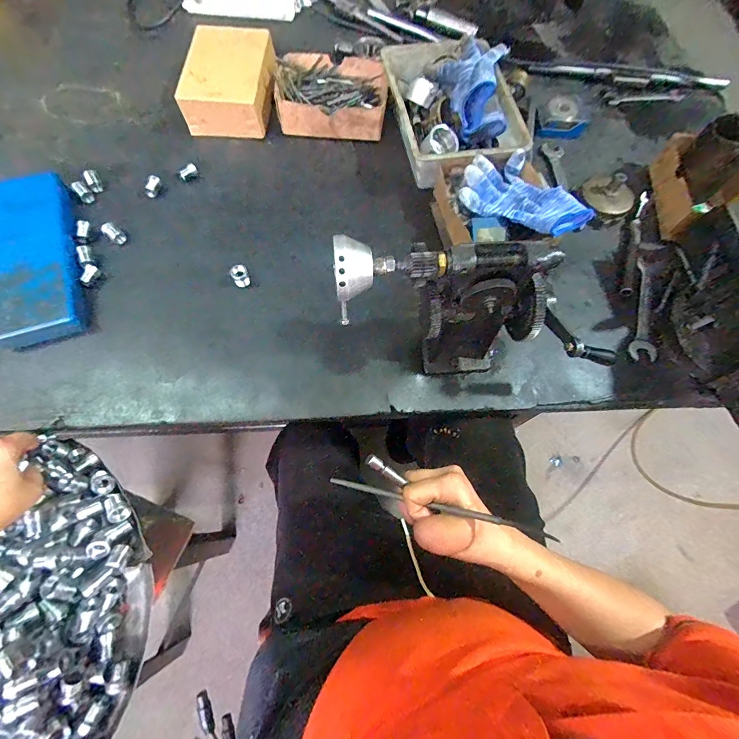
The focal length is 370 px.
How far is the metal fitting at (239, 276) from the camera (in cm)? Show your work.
Edge pixels: (234, 265), (247, 287)
Real span ≈ 3.4 cm
Span in the image = √((247 - 234)² + (287 - 265)²) = 26 px
Depth = focal length · real span / span in the image = 370 · 3.4 / 26 = 48.4 cm
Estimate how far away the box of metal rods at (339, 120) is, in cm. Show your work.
Edge pixels: (273, 97), (388, 97)
Real span ≈ 18.3 cm
Span in the image = 388 - 273 = 115 px
Depth = focal length · real span / span in the image = 370 · 18.3 / 115 = 58.9 cm
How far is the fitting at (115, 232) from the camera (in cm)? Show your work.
Edge pixels: (103, 223), (125, 244)
Real span ≈ 4.0 cm
Span in the image = √((125 - 103)² + (244 - 223)²) = 30 px
Depth = focal length · real span / span in the image = 370 · 4.0 / 30 = 49.3 cm
